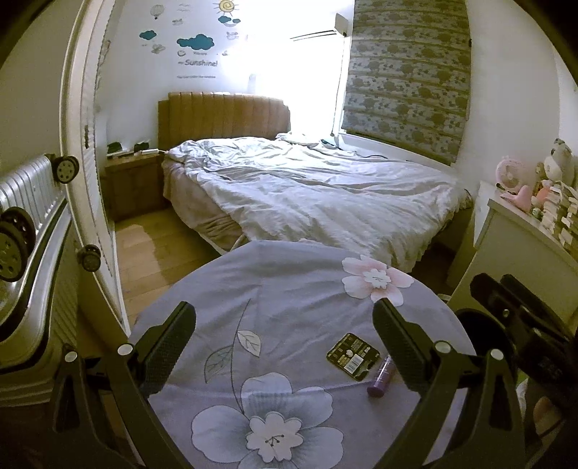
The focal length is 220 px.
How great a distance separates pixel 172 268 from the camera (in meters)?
1.175

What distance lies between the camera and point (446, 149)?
1.354 meters

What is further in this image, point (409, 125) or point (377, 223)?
point (409, 125)

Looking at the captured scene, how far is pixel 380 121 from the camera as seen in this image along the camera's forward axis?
1.737 meters

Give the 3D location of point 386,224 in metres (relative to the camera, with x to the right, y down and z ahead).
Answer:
(0.388, -0.060, 0.783)

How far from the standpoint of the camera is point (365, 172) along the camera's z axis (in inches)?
64.64

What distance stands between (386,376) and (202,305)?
28.9 cm

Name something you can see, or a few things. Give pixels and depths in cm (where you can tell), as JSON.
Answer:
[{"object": "wooden nightstand", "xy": [132, 180], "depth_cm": 147.9}, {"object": "barcode label", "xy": [353, 364], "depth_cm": 26.7}, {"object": "small purple tube", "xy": [380, 377], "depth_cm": 22.8}, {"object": "white dresser", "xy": [524, 245]}, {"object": "unmade bed", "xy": [307, 188]}, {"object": "silver suitcase", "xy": [29, 253]}]

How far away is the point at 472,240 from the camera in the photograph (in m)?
1.043

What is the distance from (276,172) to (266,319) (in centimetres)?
123.8

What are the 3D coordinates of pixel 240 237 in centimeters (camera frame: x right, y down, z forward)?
(-15.5, -1.1, 77.6)

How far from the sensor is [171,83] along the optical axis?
1.562m

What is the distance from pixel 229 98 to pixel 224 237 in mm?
1835

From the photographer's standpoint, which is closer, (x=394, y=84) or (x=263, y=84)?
(x=394, y=84)

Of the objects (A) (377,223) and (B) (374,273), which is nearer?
(B) (374,273)

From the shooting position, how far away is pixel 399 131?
1.633 metres

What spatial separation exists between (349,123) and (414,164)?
2.821 ft

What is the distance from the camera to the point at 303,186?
1.196m
